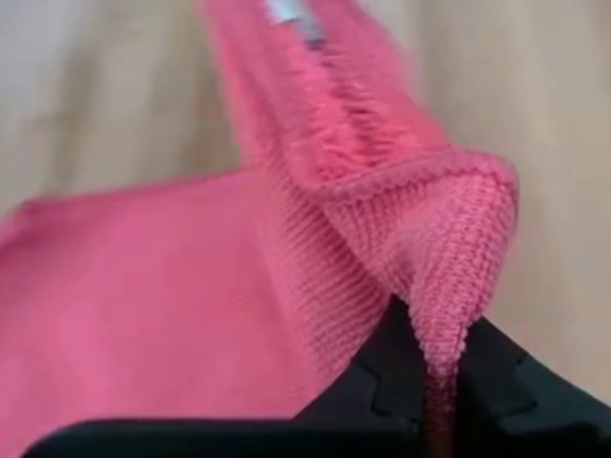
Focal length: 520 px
The distance between the lens and the surface at (63, 399) is 18 centimetres.
The camera sees the surface at (581, 229) at a depth of 18 centimetres.
The depth at the surface at (75, 75) is 26 centimetres.
Looking through the camera, the surface at (554, 152) is about 20 centimetres away.
Between the surface at (166, 205) and the surface at (3, 131), the one more in the foreground is the surface at (166, 205).
The z-distance from the camera to the surface at (594, 339) is 16 centimetres.
